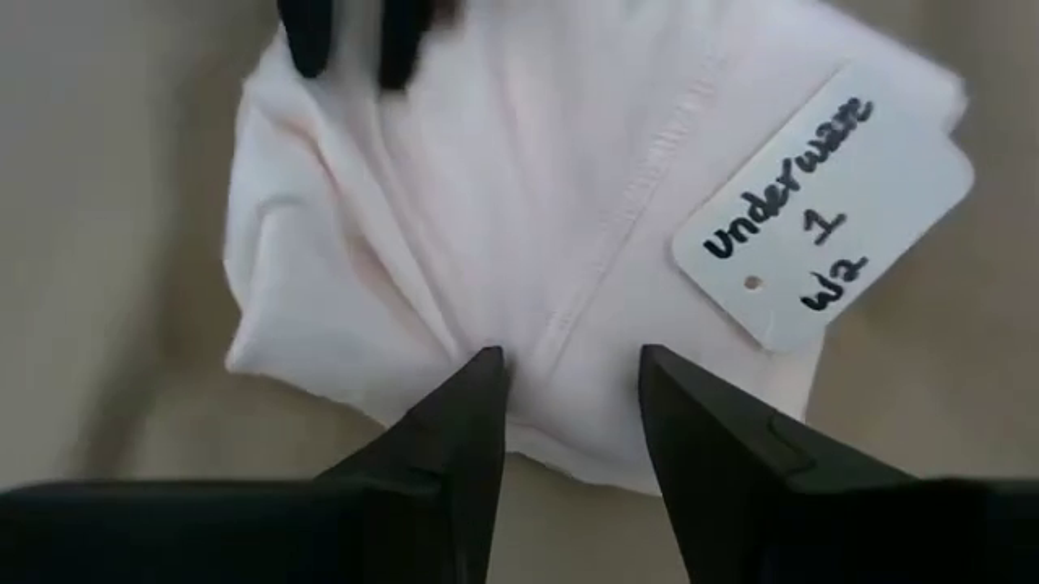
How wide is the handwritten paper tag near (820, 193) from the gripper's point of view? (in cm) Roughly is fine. 3
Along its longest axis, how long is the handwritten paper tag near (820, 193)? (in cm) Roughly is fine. 5
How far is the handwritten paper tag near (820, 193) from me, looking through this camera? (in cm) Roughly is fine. 10
